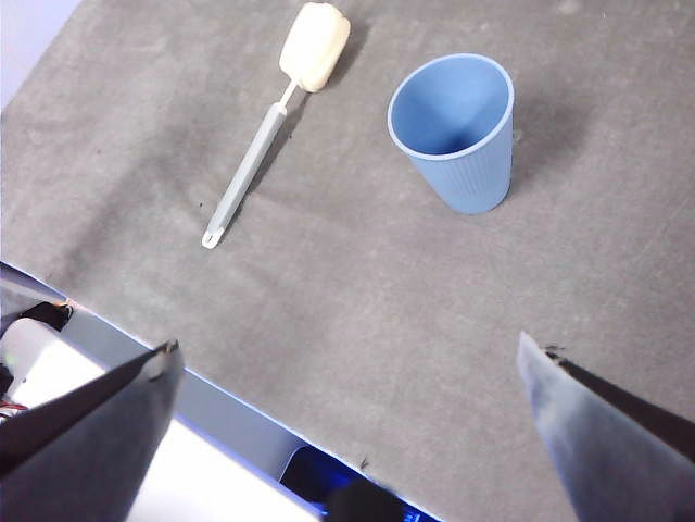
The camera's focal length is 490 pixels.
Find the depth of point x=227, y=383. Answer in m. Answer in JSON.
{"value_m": 0.438}
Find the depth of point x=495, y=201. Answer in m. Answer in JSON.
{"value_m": 0.386}
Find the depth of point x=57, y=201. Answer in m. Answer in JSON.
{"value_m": 0.624}
